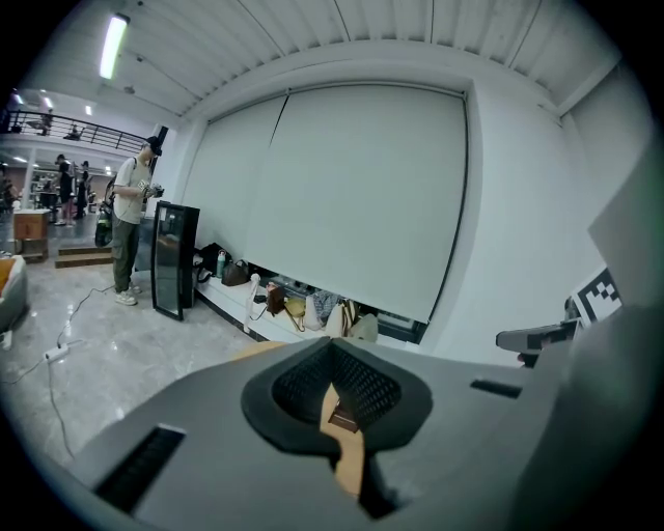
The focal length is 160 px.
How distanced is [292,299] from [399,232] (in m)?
0.971

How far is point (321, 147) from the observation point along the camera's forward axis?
1110mm

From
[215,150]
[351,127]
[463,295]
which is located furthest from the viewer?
[215,150]

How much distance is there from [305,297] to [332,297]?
0.407 meters

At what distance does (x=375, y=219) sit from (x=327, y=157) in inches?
25.12

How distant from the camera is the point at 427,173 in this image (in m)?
0.911

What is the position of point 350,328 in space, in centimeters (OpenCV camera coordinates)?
(12.2, 44.2, 101.9)

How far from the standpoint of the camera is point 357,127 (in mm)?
1013

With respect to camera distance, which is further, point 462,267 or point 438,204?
point 438,204

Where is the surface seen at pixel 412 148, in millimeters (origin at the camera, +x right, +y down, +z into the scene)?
(585, -842, 920)

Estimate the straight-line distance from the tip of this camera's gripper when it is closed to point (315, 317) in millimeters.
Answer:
964

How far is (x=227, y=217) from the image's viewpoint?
1.466 meters

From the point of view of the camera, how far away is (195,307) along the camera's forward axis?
1.336 m

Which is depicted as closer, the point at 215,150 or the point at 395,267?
the point at 395,267

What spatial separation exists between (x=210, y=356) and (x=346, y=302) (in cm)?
111.7

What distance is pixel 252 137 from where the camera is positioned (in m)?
1.326

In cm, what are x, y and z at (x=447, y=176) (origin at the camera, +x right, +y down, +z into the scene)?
(81.4, -61.5, 87.4)

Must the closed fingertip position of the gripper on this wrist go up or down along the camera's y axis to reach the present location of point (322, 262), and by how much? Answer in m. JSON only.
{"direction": "up", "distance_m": 0.059}

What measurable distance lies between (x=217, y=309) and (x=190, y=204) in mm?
1608

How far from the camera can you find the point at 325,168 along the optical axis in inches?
43.82

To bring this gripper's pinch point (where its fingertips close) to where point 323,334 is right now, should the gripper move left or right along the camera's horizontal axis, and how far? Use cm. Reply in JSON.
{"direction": "left", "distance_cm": 7.1}

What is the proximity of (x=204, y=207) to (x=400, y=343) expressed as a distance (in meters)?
2.575

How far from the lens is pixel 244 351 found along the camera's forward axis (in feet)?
1.980

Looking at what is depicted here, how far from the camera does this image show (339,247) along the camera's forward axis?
3.698ft

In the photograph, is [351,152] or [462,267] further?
[351,152]

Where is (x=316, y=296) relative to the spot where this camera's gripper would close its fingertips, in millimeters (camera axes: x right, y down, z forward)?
(-112, 167, 931)

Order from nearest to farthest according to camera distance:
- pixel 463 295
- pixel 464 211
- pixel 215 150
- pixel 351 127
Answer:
pixel 463 295 → pixel 464 211 → pixel 351 127 → pixel 215 150
